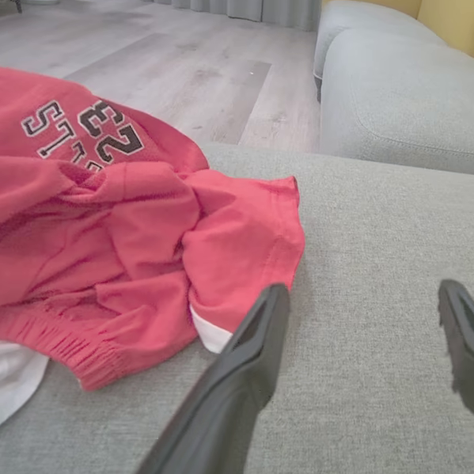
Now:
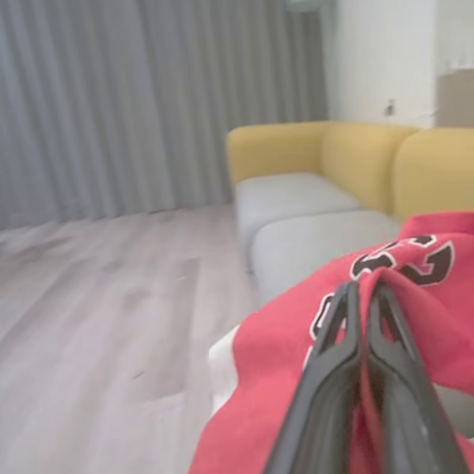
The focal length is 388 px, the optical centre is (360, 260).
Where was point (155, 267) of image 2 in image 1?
[228, 58]
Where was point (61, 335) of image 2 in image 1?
[134, 81]
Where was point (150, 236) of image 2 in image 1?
[228, 35]
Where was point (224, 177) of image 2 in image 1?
[313, 1]
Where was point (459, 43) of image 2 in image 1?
out of view
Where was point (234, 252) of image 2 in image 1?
[306, 70]
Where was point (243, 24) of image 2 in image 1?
out of view
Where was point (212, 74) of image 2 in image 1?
out of view
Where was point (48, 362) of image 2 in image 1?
[120, 96]
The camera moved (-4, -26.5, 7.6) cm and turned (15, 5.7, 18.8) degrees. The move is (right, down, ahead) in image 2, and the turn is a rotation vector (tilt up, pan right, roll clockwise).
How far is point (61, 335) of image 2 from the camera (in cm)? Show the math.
In image 1: (134, 81)
Lens distortion: too large to triangulate
Depth ≈ 148.7 cm
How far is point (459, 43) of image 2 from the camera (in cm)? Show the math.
In image 1: out of view, so can't triangulate
Depth ≈ 175.1 cm
